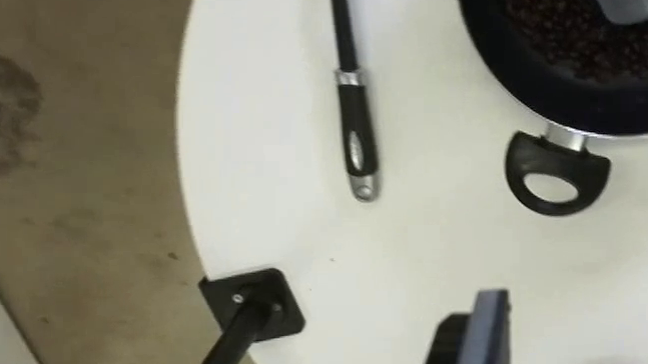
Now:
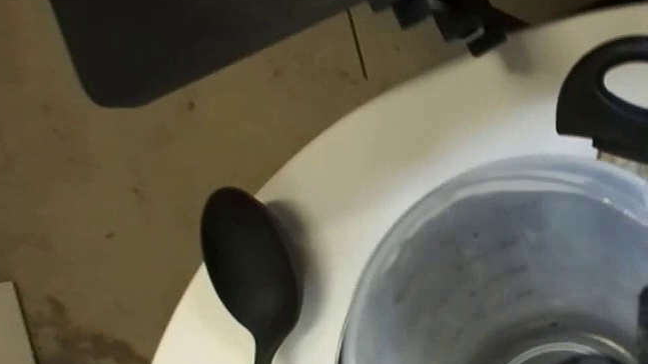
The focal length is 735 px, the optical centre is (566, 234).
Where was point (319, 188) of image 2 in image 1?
out of view
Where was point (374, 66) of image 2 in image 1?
out of view
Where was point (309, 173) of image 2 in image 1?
out of view
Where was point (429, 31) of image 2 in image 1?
out of view
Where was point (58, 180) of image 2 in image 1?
out of view
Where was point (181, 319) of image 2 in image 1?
out of view
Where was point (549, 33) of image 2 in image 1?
out of view
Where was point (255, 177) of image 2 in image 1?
out of view
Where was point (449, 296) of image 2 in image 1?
out of view
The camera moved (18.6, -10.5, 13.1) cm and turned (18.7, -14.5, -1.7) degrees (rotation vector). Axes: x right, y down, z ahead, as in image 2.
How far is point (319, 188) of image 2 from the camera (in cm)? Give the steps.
Same point in image 1: out of view, so can't triangulate
Depth by eye ~ 50.5 cm
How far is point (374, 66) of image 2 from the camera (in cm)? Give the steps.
Same point in image 1: out of view, so can't triangulate
Depth by eye ~ 120.2 cm
